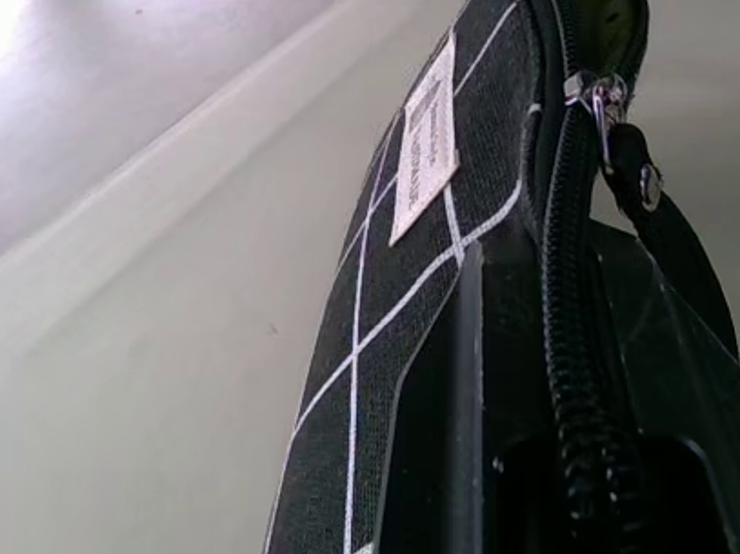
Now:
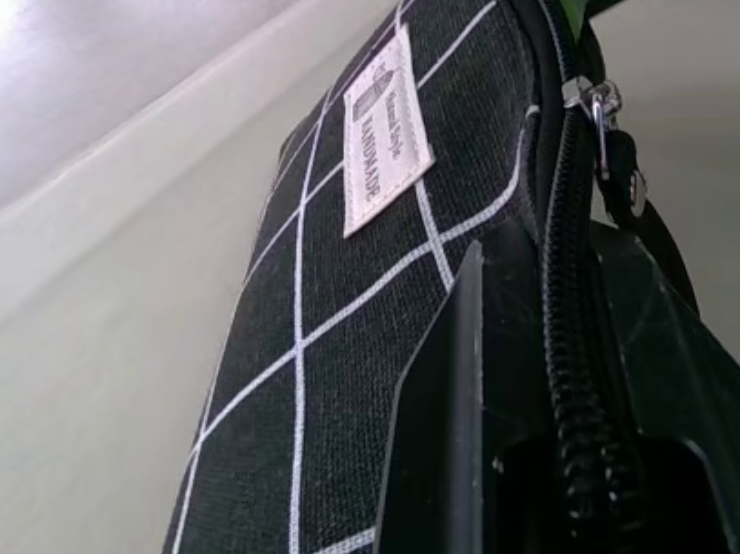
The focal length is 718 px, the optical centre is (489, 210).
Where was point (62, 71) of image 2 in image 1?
[73, 103]
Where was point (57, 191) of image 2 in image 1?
[74, 222]
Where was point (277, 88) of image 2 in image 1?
[284, 114]
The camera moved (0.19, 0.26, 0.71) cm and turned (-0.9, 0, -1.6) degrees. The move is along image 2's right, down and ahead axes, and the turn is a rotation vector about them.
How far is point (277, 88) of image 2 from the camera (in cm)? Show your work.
Match in image 1: (284, 114)
Lens distortion: small
Without the rotation = (284, 114) rotated by (0.9, 0, 1.6) degrees = (286, 97)
Shift in x = 286 - 277 = 9 px, too small to triangulate
Estimated depth ~ 28.5 cm
